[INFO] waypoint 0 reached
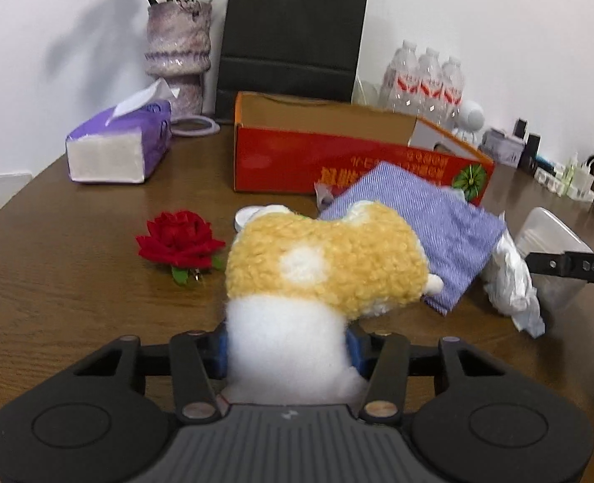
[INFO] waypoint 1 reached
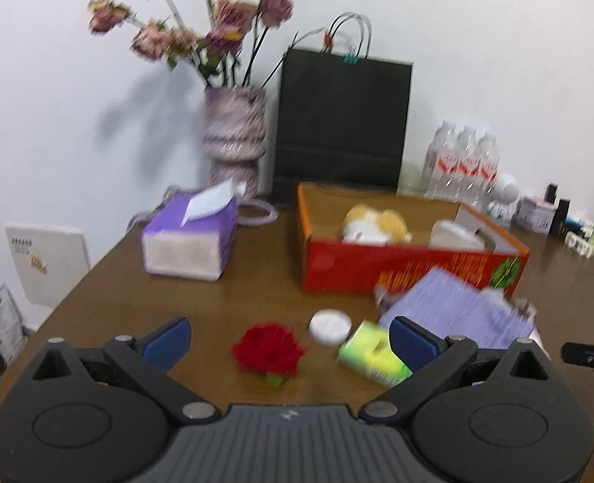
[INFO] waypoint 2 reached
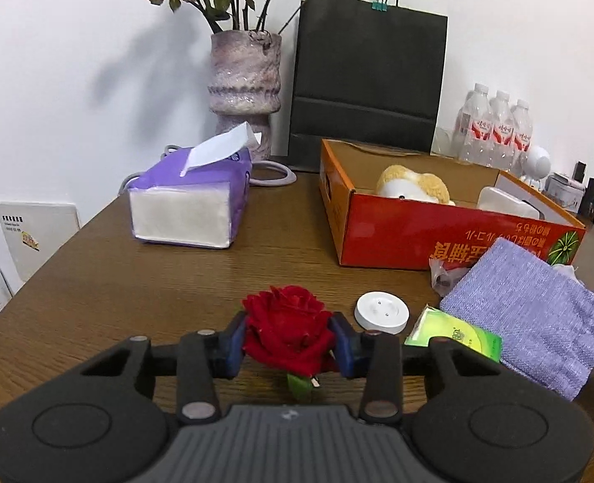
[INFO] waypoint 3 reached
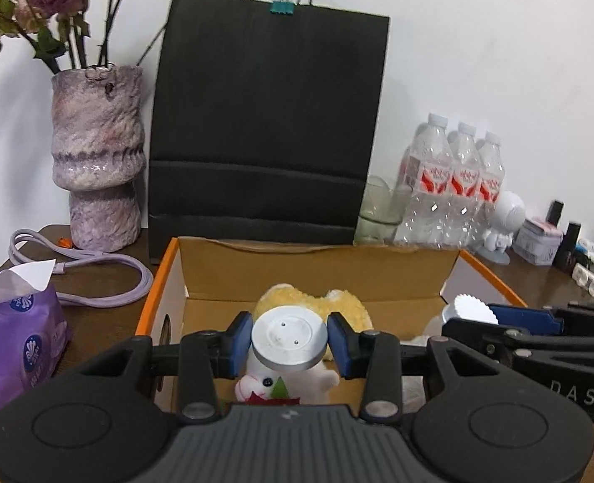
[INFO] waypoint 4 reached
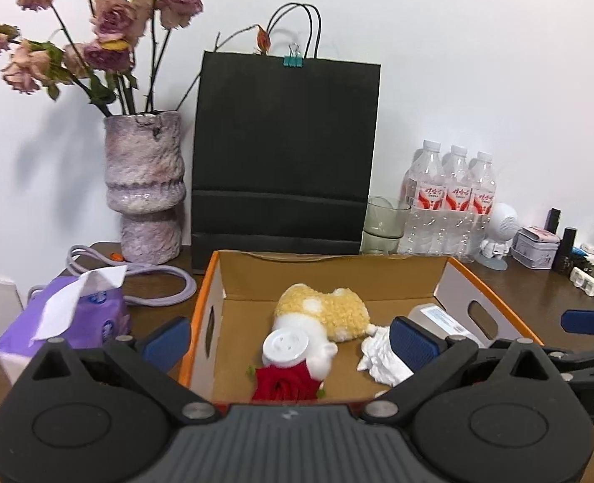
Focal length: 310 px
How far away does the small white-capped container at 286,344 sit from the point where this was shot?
about 26.6 centimeters
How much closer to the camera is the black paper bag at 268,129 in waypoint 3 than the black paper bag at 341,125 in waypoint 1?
24.6 centimeters
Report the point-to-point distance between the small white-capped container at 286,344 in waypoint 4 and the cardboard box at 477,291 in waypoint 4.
about 25.6 centimeters
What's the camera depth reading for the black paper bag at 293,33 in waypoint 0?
about 47.5 centimeters
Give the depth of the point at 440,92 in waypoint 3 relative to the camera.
about 43.3 centimeters
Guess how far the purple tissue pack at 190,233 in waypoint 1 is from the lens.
about 34.7 centimeters
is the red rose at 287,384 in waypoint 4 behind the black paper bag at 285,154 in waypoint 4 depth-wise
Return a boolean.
false
